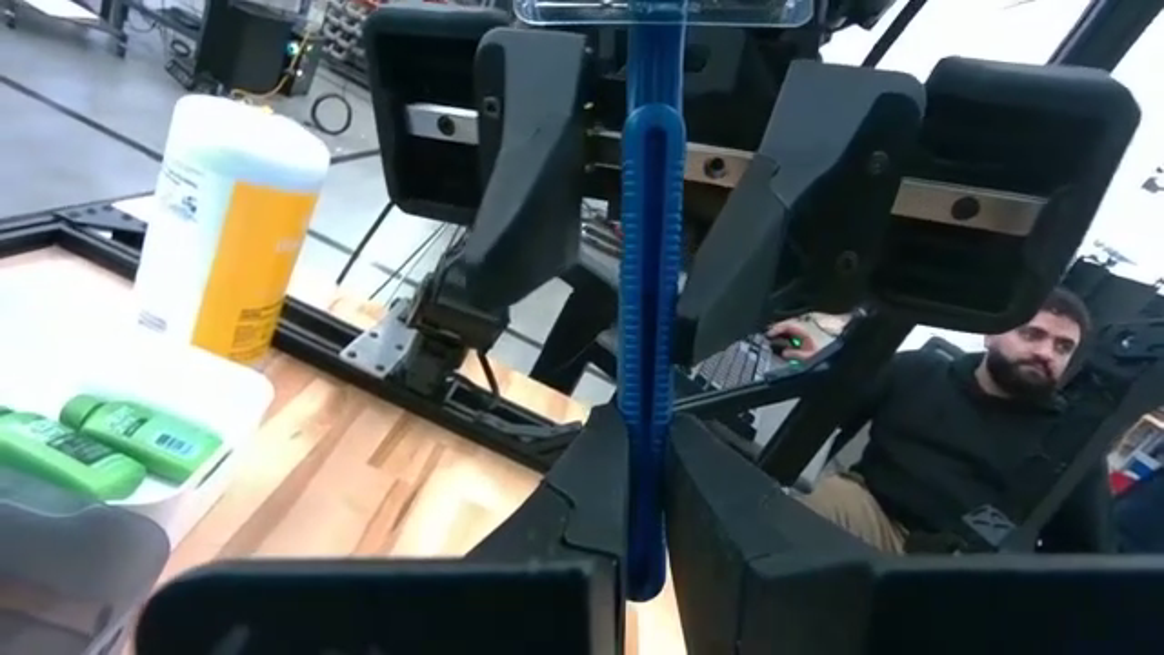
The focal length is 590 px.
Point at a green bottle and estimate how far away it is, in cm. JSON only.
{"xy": [139, 430], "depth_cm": 38.8}
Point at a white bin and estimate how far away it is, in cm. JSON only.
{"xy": [70, 353], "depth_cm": 40.1}
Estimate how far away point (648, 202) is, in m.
0.089
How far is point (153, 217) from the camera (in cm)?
43.7
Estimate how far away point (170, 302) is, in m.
0.447
